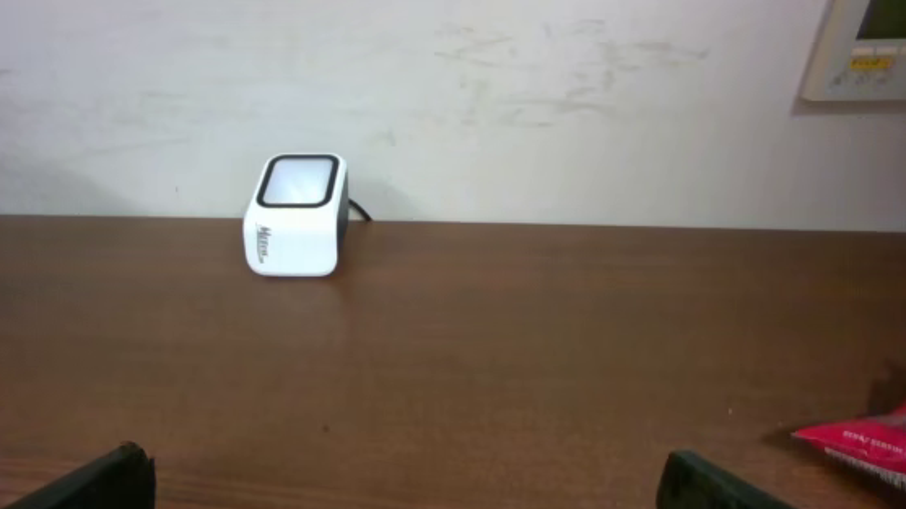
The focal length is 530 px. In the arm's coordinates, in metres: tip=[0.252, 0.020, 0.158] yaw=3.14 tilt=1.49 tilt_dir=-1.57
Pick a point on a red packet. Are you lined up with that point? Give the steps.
Red packet: at (879, 446)
Spot straight below the gripper: below the picture
Gap right in the picture ≈ 0.244 m
Gap up in the picture ≈ 0.132 m
Picture right, in the arm's axes = (cos(yaw), sin(yaw)) = (cos(3.14), sin(3.14)) = (-1.000, 0.002)
Picture up, in the arm's axes = (-sin(yaw), cos(yaw)) = (-0.002, -1.000)
Move = gap right × picture right + gap up × picture up = 0.244 × (-1.000, 0.002) + 0.132 × (-0.002, -1.000) = (-0.244, -0.132) m
Goal = tip + move = (0.252, 0.020) + (-0.244, -0.132) = (0.008, -0.112) m
Length of the move = √((-0.244)² + (-0.132)²) = 0.277 m
Lined up (within 0.02 m)? 0.277 ≥ 0.02, so no
